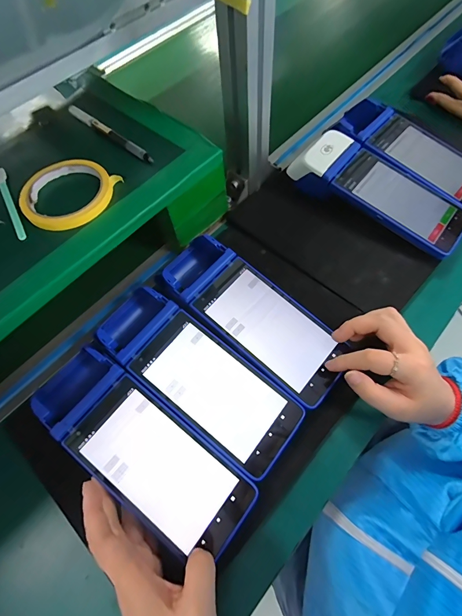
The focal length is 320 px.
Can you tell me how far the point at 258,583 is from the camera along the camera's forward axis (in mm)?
268

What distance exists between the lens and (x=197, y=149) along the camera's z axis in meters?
0.372

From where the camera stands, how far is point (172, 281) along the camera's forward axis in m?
0.342

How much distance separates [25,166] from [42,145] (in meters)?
0.038

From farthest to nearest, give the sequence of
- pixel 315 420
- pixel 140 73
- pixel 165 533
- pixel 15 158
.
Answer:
pixel 140 73, pixel 15 158, pixel 315 420, pixel 165 533

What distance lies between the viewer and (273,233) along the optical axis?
42.0cm

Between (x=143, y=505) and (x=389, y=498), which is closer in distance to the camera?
(x=143, y=505)

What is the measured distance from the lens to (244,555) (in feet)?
0.888

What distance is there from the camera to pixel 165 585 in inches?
8.72

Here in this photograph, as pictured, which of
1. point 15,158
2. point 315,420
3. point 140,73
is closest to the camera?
point 315,420

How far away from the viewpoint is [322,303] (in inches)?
15.05

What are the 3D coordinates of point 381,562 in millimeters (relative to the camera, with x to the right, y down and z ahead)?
(131, 222, 283)

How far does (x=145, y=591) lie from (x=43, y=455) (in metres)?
0.178

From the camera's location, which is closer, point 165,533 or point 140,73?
point 165,533

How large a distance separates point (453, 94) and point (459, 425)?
0.487 metres

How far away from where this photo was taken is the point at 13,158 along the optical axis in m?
0.384

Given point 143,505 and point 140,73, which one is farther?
point 140,73

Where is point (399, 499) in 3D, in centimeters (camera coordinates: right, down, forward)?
(16.6, 18.9, 32.1)

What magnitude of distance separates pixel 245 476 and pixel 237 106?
1.244 ft

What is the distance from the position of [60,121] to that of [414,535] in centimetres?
58.0

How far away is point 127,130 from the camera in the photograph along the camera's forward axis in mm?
384

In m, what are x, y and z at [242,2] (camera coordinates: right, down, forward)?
(0.010, -0.254, 0.270)

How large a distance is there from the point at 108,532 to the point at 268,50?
440mm
